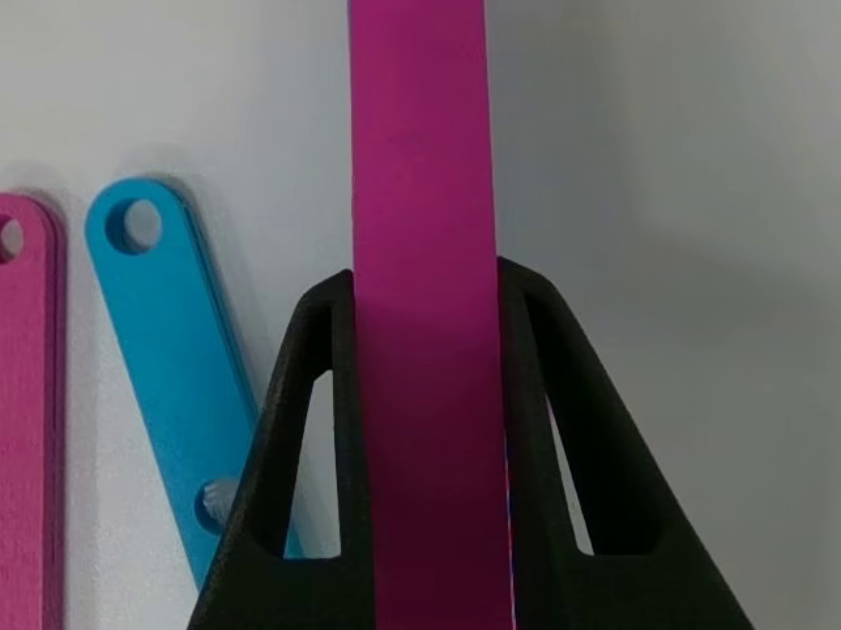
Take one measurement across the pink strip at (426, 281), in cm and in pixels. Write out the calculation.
True span ~ 2.1 cm
Endpoints: (352, 286), (498, 278)
Apparent span = sqrt((498 - 352)**2 + (286 - 278)**2) = 146 px
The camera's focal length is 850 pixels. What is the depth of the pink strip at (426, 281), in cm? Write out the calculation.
Depth = focal length * true span / apparent span = 850 * 2.1 / 146 = 12.2 cm
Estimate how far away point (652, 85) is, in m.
0.146
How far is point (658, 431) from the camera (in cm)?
14.4
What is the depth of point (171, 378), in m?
0.146
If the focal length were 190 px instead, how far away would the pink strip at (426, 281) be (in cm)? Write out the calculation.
Depth = focal length * true span / apparent span = 190 * 2.1 / 146 = 2.7 cm
